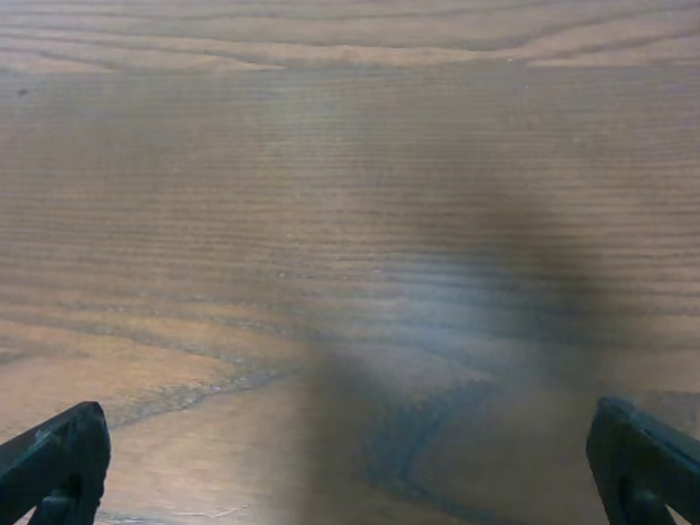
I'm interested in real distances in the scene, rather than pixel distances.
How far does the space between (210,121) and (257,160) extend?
0.04 meters

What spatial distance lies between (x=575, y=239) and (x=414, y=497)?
5.00 inches

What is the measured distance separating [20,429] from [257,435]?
0.10 metres

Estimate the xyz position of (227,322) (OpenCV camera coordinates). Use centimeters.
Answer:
(-5.2, 2.5, 20.5)

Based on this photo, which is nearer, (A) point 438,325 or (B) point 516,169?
(A) point 438,325

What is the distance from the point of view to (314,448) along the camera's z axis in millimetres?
177

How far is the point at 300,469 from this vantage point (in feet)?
0.57

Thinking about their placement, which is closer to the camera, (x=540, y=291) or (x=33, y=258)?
(x=540, y=291)

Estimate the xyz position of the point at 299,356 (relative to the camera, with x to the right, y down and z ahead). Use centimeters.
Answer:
(-2.0, 3.8, 19.5)

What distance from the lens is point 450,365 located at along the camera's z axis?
7.45 inches

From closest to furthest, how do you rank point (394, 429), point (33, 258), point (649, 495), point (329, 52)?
point (649, 495) < point (394, 429) < point (33, 258) < point (329, 52)

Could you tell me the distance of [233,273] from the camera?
217 mm

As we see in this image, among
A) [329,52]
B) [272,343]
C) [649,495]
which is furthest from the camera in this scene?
[329,52]

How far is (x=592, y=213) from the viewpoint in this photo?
0.720 ft

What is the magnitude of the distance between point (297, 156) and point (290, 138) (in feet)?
0.04

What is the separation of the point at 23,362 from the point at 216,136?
0.14m

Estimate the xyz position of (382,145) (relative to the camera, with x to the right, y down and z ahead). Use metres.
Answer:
(0.016, -0.059, 0.249)

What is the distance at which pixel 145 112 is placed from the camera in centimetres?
27.4

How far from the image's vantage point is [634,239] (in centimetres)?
21.2

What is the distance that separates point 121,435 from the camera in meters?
0.18

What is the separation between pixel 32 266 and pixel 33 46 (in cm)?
17.8

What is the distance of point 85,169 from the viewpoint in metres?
0.26

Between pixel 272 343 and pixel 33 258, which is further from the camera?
pixel 33 258
